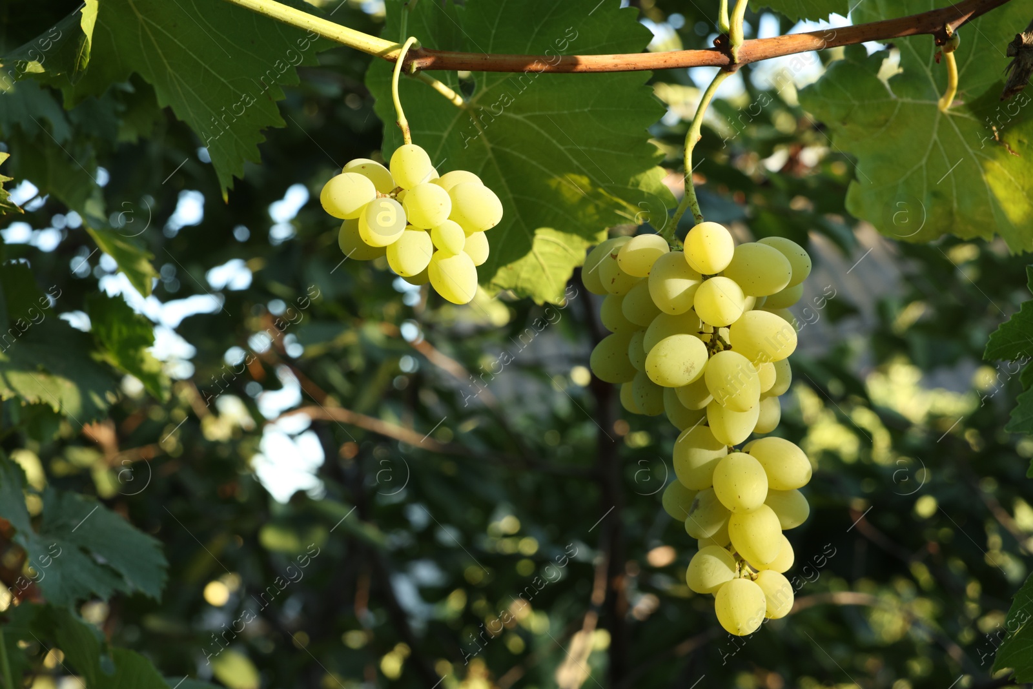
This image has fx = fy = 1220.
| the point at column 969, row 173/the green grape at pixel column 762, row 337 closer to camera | green grape at pixel column 762, row 337 |
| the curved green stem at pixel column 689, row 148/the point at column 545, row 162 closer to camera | curved green stem at pixel column 689, row 148 |
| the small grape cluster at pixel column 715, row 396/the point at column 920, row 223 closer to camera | small grape cluster at pixel column 715, row 396 |
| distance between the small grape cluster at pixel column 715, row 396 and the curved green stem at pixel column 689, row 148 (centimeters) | 8 |
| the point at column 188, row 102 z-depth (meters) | 0.45 |
